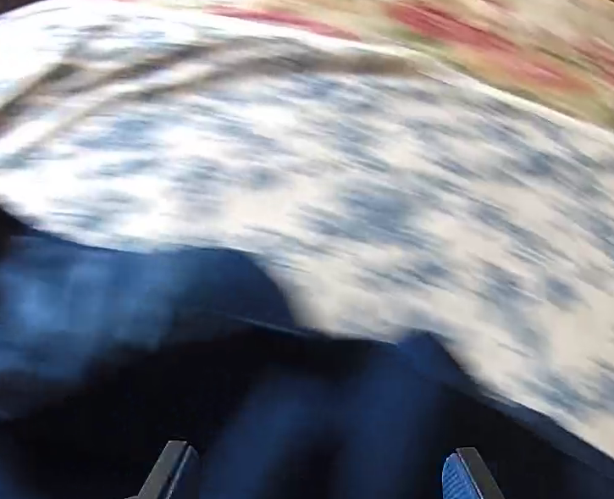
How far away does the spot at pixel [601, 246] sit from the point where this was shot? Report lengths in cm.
36.7 cm.
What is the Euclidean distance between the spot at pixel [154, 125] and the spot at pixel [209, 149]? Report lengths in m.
0.066 m.
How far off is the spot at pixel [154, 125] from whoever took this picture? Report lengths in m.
0.431 m.
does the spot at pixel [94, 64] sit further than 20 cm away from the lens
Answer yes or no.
Yes.
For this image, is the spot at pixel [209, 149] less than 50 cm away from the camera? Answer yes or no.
Yes.
